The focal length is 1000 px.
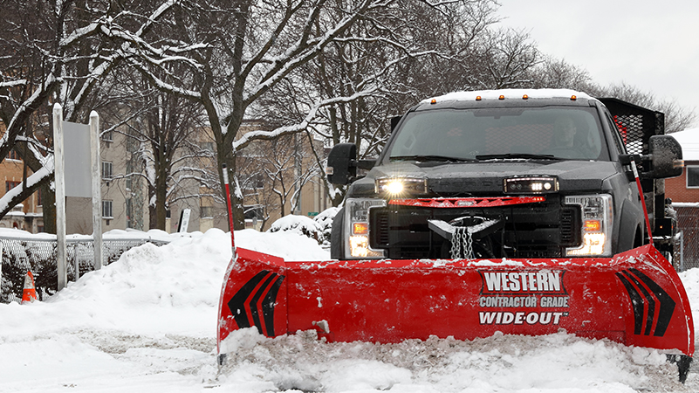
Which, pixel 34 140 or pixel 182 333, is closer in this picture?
pixel 182 333

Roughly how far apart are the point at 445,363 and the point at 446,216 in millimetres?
1021

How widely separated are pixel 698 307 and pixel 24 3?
14.8 meters

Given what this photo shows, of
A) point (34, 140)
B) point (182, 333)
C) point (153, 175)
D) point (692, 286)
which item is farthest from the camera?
point (153, 175)

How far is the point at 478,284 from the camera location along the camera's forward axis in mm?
6358

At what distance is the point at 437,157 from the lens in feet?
25.1

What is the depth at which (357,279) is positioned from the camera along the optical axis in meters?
6.58

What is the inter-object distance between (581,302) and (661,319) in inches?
18.8

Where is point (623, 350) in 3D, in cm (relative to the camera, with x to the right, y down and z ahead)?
(170, 96, 628)

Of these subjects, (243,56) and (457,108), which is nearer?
(457,108)

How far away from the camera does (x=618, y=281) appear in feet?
20.5

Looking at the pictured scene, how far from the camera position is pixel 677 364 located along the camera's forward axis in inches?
244

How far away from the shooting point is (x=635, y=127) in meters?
10.9

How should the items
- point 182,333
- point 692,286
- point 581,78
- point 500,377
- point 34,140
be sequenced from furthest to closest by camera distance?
point 581,78 > point 34,140 > point 692,286 > point 182,333 > point 500,377

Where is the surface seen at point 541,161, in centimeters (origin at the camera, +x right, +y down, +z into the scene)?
(139, -25, 733)

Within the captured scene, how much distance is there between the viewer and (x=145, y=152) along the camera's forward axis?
162ft

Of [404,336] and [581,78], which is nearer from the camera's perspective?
[404,336]

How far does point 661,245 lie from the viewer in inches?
426

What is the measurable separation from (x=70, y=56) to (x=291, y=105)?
16.2 metres

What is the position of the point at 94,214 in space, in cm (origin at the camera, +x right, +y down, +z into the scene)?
(-417, 29, 1610)

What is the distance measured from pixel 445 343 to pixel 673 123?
248 feet

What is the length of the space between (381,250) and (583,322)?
1475 millimetres

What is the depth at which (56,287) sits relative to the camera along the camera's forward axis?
51.9 feet
